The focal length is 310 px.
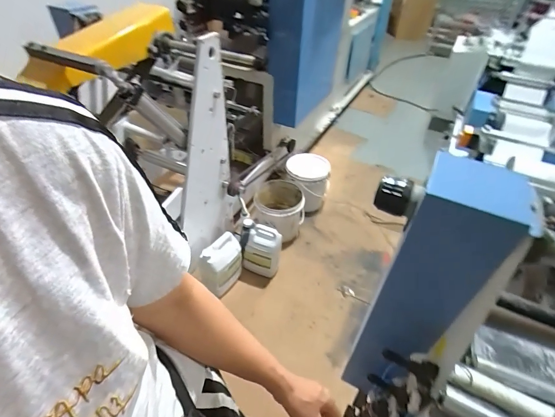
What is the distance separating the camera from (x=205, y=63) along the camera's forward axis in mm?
1136

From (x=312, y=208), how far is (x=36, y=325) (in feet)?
6.039

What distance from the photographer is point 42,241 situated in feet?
0.490

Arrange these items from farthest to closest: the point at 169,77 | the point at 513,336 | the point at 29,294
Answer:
the point at 169,77 → the point at 513,336 → the point at 29,294

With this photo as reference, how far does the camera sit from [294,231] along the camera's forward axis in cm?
168.1

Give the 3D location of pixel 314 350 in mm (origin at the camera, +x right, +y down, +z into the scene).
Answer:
(159, 603, 1320)

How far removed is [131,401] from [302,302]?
1373mm

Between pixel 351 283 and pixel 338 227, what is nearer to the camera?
pixel 351 283

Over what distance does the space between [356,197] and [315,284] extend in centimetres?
70.3

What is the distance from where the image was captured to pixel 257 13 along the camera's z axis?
1.574 meters

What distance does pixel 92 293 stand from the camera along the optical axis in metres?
0.165

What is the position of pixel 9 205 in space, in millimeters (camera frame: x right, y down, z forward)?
(-121, -1, 140)

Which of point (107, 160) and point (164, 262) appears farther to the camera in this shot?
point (164, 262)

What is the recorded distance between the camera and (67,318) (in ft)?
0.503

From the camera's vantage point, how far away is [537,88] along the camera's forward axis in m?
2.066

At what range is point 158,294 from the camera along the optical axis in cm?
28.0

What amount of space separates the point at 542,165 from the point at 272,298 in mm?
1468

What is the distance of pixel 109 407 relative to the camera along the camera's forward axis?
16.8 cm

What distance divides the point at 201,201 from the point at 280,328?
0.676 meters

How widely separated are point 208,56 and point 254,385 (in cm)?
120.3

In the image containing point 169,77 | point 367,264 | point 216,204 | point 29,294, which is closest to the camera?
point 29,294

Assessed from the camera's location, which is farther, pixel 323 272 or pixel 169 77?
pixel 323 272

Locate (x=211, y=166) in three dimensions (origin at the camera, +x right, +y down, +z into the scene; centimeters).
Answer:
(-29.1, -18.4, 136.0)
